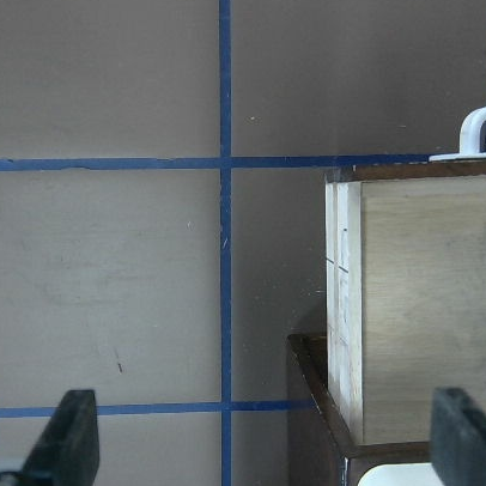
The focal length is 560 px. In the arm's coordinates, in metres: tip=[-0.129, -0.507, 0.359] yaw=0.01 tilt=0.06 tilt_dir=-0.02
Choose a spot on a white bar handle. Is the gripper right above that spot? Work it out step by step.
White bar handle: pixel (475, 119)
Going straight down, the gripper lands at: (222, 220)
Error right in the image ≈ 0.155 m
Error up in the image ≈ 0.082 m
Image right, in the arm's axes = (cos(yaw), sin(yaw)) = (cos(0.01), sin(0.01)) = (1.000, 0.010)
Image up, in the arm's axes = (-sin(yaw), cos(yaw)) = (-0.010, 1.000)
Move = error right × image right + error up × image up = 0.155 × (1.000, 0.010) + 0.082 × (-0.010, 1.000) = (0.154, 0.084) m
Goal = tip + move = (-0.129, -0.507) + (0.154, 0.084) = (0.025, -0.423) m
Distance to move = √(0.154² + 0.084²) = 0.175 m
Lined up (within 0.02 m)? 0.175 ≥ 0.02, so no
